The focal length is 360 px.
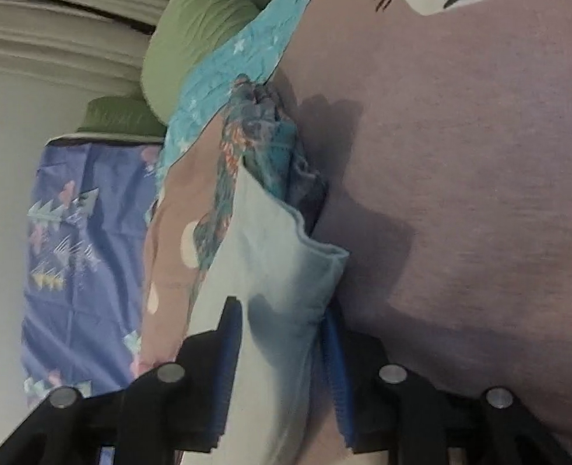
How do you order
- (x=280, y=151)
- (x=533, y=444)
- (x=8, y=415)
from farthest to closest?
1. (x=8, y=415)
2. (x=280, y=151)
3. (x=533, y=444)

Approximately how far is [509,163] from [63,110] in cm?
145.5

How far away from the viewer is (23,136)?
3.415 ft

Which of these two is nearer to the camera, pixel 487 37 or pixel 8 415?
pixel 487 37

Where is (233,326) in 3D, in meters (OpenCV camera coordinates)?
(-0.015, 0.028, 0.103)

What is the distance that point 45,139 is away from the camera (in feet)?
3.562

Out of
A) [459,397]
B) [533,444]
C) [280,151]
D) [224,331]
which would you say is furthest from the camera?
[280,151]

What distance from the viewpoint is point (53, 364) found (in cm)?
90.4

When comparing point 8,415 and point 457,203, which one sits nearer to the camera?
point 457,203

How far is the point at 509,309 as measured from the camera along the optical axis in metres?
0.069

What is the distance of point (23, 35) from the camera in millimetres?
757

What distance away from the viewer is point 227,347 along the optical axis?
94 millimetres

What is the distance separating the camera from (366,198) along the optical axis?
0.387ft

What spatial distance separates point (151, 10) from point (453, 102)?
2.937 feet

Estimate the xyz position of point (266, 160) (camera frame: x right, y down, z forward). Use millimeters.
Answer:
(-7, -27, 134)

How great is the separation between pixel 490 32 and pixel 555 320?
8.0 cm

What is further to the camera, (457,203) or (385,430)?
(457,203)

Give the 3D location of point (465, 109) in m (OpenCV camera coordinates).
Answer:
(0.050, -0.034, 0.087)

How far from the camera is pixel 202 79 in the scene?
0.527 metres

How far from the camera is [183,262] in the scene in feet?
1.699

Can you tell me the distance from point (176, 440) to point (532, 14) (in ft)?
0.456

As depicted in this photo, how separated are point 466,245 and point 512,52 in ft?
0.180

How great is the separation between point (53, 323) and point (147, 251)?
1.938 ft
